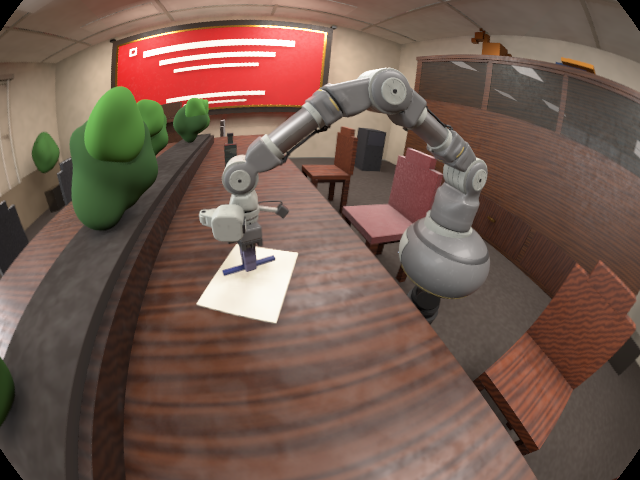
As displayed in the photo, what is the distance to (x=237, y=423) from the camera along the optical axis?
10.84 inches

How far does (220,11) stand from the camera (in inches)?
96.99

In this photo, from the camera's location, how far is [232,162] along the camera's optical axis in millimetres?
386

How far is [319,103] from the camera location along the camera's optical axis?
36.0cm

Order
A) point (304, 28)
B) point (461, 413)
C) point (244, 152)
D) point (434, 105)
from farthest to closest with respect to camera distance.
point (304, 28), point (434, 105), point (244, 152), point (461, 413)

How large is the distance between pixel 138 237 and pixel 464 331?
6.148 feet

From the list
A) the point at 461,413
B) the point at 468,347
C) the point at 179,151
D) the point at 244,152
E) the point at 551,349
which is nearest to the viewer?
the point at 461,413

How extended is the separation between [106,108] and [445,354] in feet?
3.118

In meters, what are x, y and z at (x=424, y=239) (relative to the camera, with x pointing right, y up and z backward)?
(0.312, 0.001, -0.639)

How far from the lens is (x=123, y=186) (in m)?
0.467

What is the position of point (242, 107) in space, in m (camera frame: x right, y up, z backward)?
(-1.470, 2.514, -3.700)

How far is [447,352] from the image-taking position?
41.6 cm

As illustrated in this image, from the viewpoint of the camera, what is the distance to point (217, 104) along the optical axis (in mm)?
3467

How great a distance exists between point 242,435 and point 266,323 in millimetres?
244

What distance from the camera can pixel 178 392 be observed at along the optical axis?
29.6 cm

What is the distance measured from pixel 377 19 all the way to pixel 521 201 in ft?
13.405

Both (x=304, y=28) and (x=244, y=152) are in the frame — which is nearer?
(x=244, y=152)

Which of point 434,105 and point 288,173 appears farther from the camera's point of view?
point 434,105

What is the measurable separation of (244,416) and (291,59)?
191.75 inches

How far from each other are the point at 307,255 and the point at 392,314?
301 mm

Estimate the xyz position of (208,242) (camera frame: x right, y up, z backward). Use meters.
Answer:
(-0.364, -0.008, -0.691)

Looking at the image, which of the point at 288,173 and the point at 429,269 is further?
the point at 288,173

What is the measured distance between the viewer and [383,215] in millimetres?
1642
